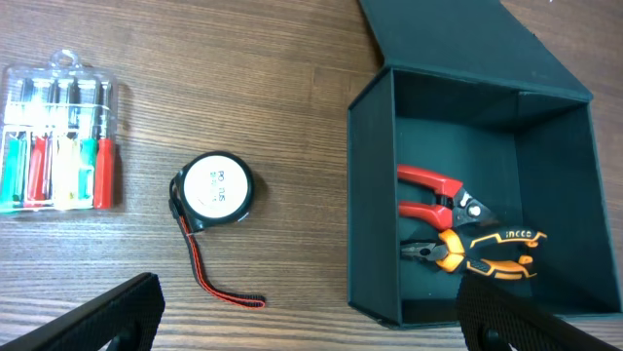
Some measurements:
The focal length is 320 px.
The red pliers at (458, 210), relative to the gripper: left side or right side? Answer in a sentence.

Measured against the claw, the red pliers at (458, 210) lies right.

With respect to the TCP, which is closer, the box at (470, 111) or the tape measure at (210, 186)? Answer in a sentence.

Between the tape measure at (210, 186) and the box at (470, 111), the end-of-arm tool is nearest to the tape measure.

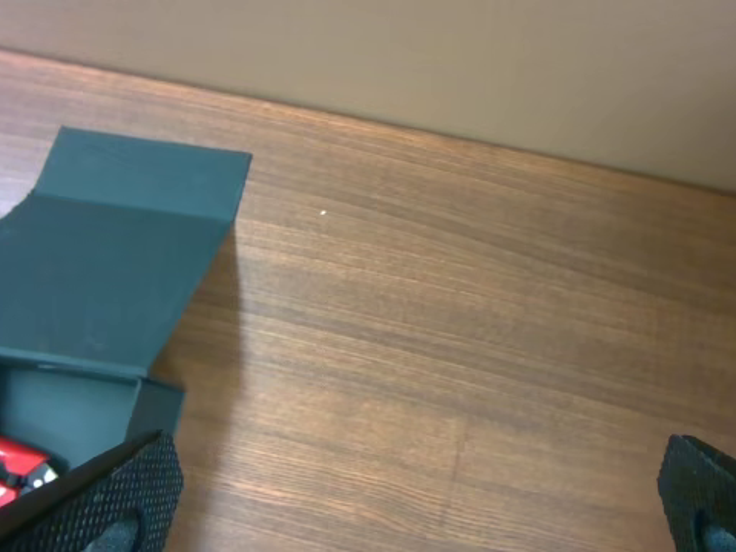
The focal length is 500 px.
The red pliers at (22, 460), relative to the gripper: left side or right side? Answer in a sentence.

Measured against the claw, the red pliers at (22, 460) lies left.

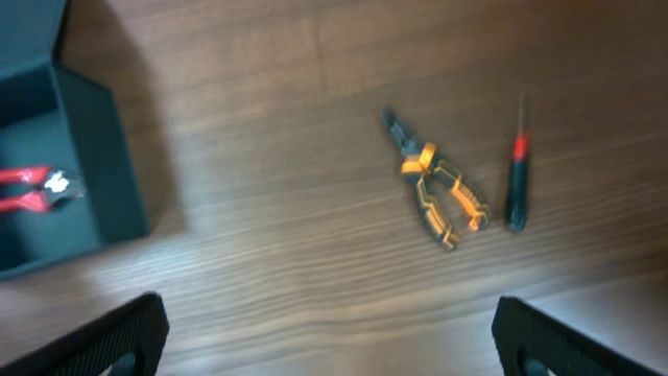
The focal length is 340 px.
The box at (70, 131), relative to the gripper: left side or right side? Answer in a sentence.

Measured against the claw, the box at (70, 131) lies left.

